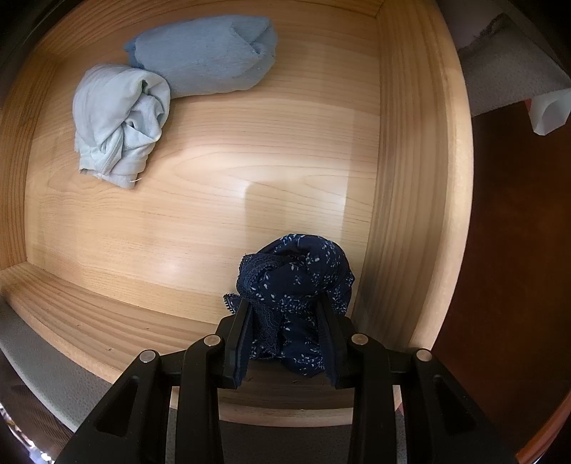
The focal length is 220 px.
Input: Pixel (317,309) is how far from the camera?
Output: 10.5 centimeters
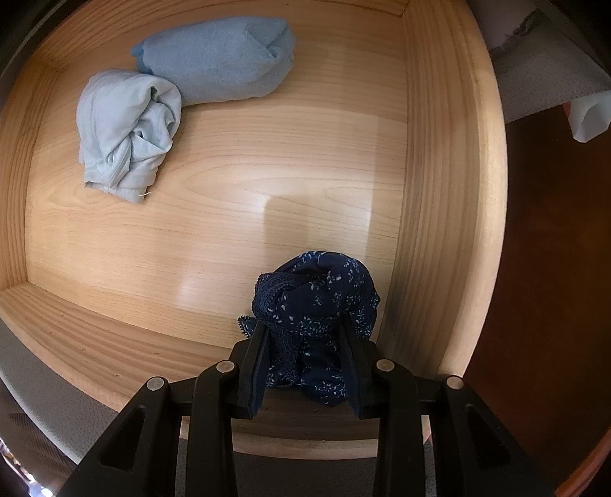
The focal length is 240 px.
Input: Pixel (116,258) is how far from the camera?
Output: 17.7 centimeters
